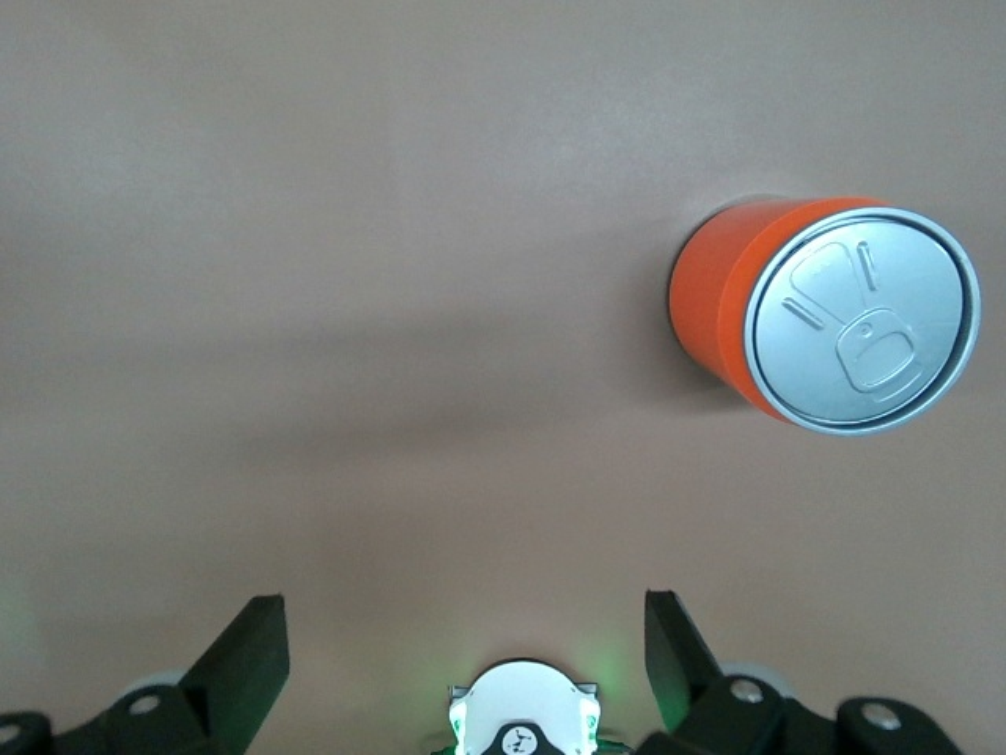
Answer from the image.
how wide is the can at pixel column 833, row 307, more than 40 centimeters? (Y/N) N
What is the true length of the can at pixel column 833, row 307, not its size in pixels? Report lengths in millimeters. Roughly 245 millimeters
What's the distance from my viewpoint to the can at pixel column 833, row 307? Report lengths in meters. Roughly 0.419 meters
